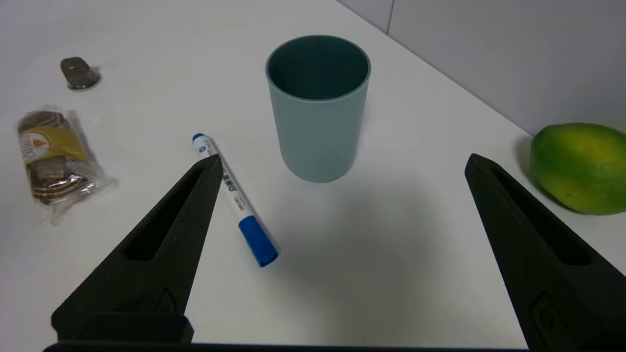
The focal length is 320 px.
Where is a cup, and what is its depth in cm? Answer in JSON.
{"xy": [317, 108], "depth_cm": 20.9}
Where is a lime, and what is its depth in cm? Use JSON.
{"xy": [580, 165], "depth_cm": 24.9}
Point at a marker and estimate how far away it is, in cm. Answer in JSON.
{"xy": [235, 201], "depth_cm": 26.6}
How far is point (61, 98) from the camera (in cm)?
35.5
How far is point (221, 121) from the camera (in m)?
0.34
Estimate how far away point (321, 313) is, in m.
0.23
